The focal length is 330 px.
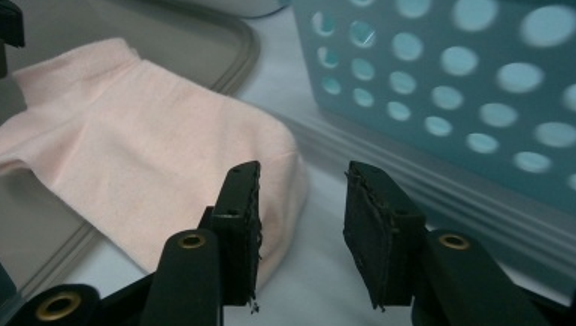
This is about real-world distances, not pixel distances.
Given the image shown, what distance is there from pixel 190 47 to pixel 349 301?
0.570 ft

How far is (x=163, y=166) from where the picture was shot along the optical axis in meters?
0.14

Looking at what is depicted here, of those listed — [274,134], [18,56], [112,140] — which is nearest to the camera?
[274,134]

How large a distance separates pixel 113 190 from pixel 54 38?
0.583ft

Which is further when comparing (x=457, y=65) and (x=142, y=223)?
(x=142, y=223)

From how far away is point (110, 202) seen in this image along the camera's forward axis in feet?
0.45

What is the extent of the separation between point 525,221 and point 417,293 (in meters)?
0.07

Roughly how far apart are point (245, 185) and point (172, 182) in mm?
63

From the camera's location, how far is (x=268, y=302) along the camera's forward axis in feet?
0.39

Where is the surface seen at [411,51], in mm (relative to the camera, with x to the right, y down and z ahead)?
(37, -33, 99)

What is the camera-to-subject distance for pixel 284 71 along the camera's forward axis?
18.0cm

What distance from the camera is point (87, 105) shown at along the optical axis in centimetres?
16.8

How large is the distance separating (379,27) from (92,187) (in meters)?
0.14

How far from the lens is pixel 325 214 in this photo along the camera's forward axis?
133mm

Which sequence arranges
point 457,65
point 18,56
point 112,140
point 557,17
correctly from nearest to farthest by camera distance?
point 557,17, point 457,65, point 112,140, point 18,56

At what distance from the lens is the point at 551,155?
0.324 feet

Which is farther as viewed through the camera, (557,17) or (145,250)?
(145,250)

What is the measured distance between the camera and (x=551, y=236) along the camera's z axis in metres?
0.12

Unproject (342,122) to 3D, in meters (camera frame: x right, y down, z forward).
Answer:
(0.025, -0.019, 0.155)

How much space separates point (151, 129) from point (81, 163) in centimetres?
3.7

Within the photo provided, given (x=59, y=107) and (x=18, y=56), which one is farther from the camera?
(x=18, y=56)

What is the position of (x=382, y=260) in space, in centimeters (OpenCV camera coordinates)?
(2.0, 2.1, 7.1)

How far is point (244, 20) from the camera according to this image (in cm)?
21.0
